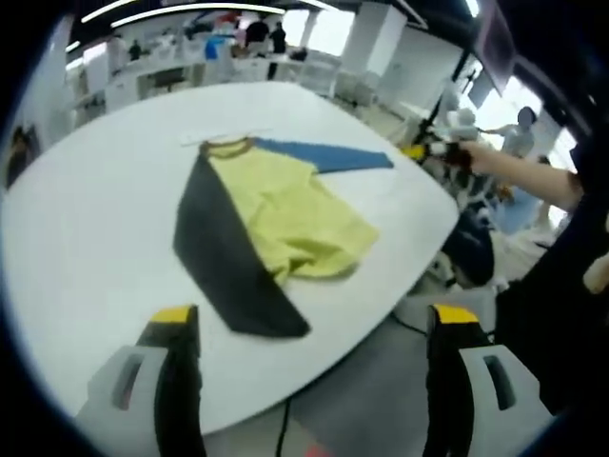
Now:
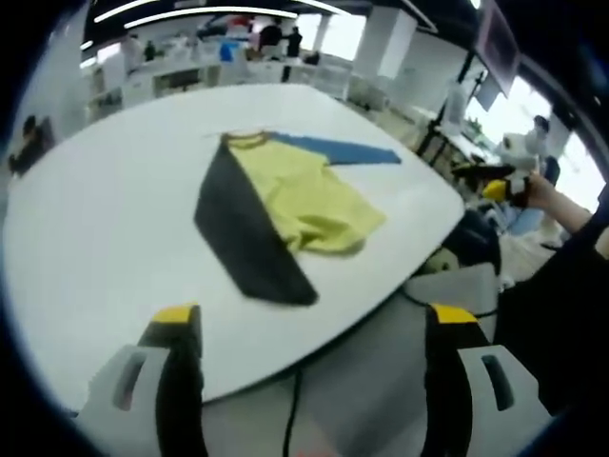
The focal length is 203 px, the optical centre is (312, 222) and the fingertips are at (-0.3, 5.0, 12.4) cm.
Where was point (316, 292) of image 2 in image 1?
[307, 323]
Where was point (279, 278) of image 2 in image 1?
[266, 311]
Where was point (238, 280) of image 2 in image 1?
[222, 313]
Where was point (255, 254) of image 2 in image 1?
[239, 286]
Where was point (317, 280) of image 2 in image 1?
[307, 309]
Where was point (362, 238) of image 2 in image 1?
[354, 261]
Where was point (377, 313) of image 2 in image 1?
[369, 340]
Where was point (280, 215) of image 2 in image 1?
[265, 239]
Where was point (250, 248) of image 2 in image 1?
[234, 280]
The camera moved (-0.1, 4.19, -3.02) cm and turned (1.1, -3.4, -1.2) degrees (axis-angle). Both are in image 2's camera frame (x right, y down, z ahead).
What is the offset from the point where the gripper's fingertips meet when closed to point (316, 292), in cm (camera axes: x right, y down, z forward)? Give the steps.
Match in image 1: (307, 323)
Lens distortion: too large to triangulate
Depth ~ 27.8 cm
Right of the camera ~ 0.6 cm
Down from the camera ~ 10.0 cm
Offset = (right, down, depth) - fingertips = (0.6, 10.0, 27.8) - (-0.3, 5.0, 12.4) = (0.9, 5.0, 15.4) cm
Between the fingers? no
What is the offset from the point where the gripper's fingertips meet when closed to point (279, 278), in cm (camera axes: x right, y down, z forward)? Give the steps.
Match in image 1: (266, 311)
Lens distortion: too large to triangulate
Depth ~ 26.4 cm
Right of the camera ~ -4.4 cm
Down from the camera ~ 7.5 cm
Offset = (right, down, depth) - fingertips = (-4.4, 7.5, 26.4) - (-0.3, 5.0, 12.4) = (-4.1, 2.5, 14.0) cm
Between the fingers? no
